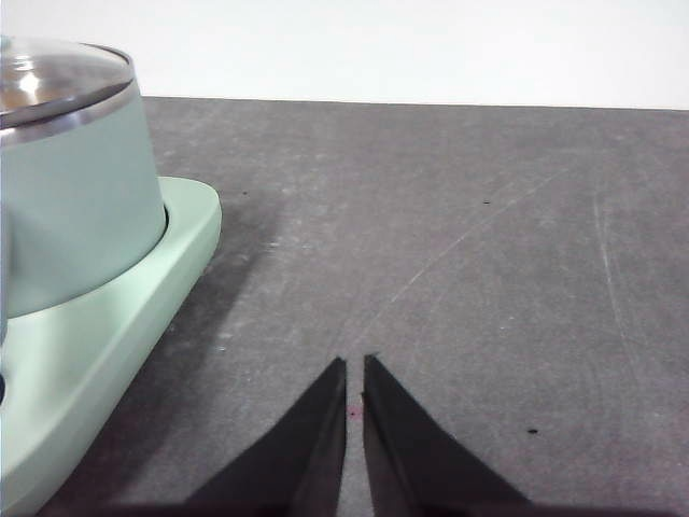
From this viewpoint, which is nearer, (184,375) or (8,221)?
(8,221)

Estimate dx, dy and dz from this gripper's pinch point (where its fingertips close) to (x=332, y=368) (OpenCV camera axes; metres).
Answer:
(-0.006, -0.004, -0.011)

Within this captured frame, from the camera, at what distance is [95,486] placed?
0.220 metres

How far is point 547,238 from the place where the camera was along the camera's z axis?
1.288 ft

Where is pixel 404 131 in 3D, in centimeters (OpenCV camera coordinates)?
(6.2, -15.3, 59.4)

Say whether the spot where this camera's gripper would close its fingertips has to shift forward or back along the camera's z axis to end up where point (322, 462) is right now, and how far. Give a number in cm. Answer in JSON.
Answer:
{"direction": "back", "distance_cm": 4.0}

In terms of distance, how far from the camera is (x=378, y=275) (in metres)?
0.353

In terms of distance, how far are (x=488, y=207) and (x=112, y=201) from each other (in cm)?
30.9

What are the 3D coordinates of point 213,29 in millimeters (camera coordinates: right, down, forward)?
(-187, -305, 654)

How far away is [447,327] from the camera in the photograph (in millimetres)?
307

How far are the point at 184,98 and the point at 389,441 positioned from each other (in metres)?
0.719

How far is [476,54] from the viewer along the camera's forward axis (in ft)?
2.080

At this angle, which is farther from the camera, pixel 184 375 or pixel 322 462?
pixel 184 375

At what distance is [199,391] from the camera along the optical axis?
26.5 cm

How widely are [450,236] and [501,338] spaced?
0.390 feet

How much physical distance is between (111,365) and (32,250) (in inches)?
2.49

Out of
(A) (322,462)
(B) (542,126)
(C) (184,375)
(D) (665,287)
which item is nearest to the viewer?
(A) (322,462)

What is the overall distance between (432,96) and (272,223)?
36.7 cm

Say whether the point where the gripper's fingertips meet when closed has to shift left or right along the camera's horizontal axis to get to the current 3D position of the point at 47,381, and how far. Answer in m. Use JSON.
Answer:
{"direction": "left", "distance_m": 0.125}

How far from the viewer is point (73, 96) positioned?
21.4 centimetres

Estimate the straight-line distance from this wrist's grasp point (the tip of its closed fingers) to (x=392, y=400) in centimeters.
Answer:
2.8

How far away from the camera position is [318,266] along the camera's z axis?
0.362m

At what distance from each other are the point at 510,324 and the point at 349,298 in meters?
0.106

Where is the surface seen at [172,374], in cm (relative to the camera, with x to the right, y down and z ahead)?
(-10.2, 6.6, 27.5)

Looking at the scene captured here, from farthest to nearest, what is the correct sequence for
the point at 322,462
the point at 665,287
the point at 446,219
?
the point at 446,219 → the point at 665,287 → the point at 322,462

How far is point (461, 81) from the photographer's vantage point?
2.148ft

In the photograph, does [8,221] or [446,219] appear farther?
[446,219]
